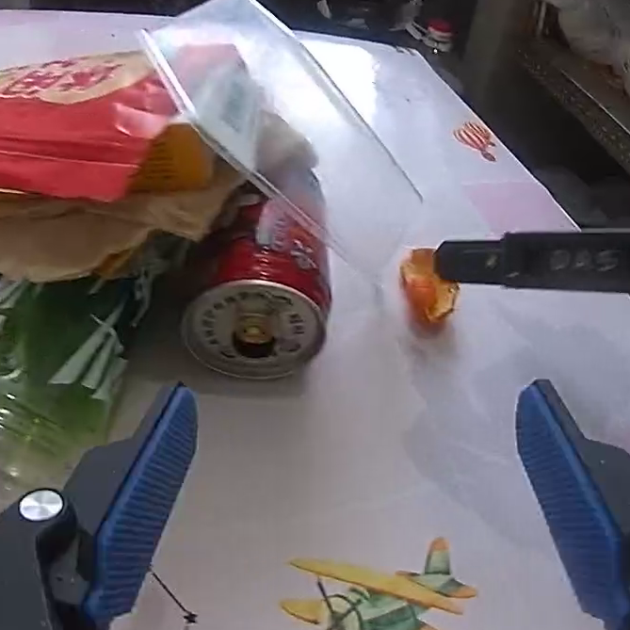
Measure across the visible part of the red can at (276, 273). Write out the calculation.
Real size ≈ 5.0 cm
Endpoints: (204, 260), (328, 283)
Size in pixels = sqrt((328 - 204)^2 + (283 - 260)^2) = 126 px
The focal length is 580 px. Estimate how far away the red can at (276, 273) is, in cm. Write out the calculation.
Distance = focal length * real size / size in pixels = 580 * 5.0 / 126 = 23.0 cm
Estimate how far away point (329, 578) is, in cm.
18.9
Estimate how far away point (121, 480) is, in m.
0.087
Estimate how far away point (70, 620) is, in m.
0.061
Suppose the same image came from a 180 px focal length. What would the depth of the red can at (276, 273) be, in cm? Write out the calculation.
Distance = focal length * real size / size in pixels = 180 * 5.0 / 126 = 7.1 cm
